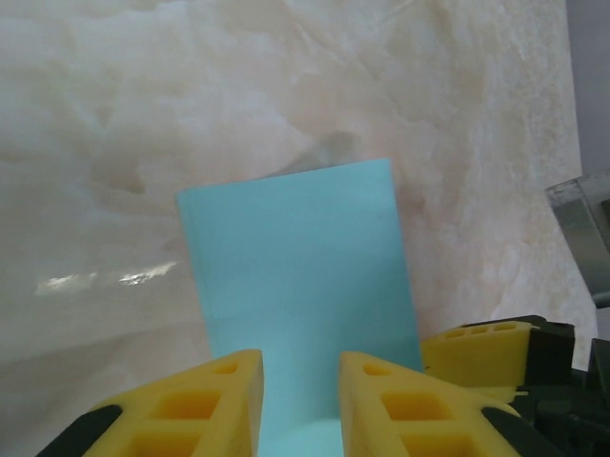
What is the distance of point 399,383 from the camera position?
0.240 feet

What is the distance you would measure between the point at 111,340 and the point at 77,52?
0.077 metres

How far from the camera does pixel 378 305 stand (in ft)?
0.502

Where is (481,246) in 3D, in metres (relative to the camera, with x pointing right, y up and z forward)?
(0.125, -0.010, 0.255)

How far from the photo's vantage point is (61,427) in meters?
0.091

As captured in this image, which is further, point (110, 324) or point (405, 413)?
point (110, 324)

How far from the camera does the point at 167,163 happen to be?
0.112 metres

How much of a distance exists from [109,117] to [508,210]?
286 mm

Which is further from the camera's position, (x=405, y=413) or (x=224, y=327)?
(x=224, y=327)

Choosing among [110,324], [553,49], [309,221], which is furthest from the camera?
[553,49]

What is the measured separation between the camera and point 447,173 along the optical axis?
0.228 m

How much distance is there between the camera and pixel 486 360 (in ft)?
0.531

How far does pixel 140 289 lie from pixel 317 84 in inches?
4.24

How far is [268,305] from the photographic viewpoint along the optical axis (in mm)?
132

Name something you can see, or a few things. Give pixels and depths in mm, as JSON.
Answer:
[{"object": "sheet", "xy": [296, 258], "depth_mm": 139}]

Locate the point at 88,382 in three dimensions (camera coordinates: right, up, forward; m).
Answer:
(-0.054, -0.039, 0.095)

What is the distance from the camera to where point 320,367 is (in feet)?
0.465

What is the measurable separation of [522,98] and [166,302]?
0.353 m
